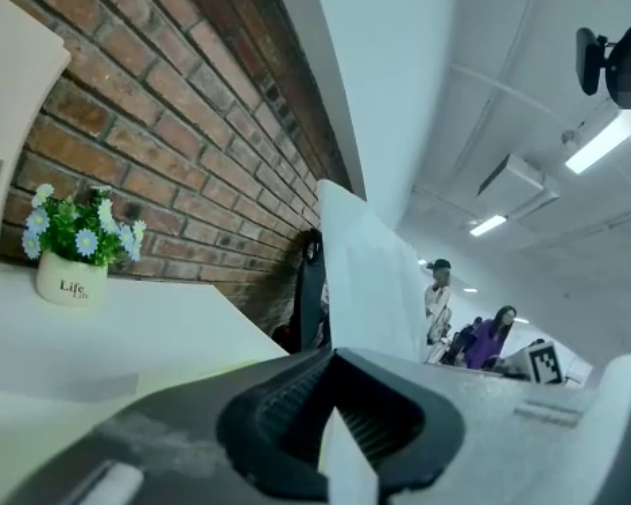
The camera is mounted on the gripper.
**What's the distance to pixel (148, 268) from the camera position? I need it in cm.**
41.6 centimeters

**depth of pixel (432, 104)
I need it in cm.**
134.3 centimeters

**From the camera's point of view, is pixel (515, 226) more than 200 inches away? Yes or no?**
no

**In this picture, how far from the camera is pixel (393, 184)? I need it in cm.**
158.5 centimeters

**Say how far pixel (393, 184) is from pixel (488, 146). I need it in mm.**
1617 millimeters

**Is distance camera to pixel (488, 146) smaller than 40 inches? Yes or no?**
no

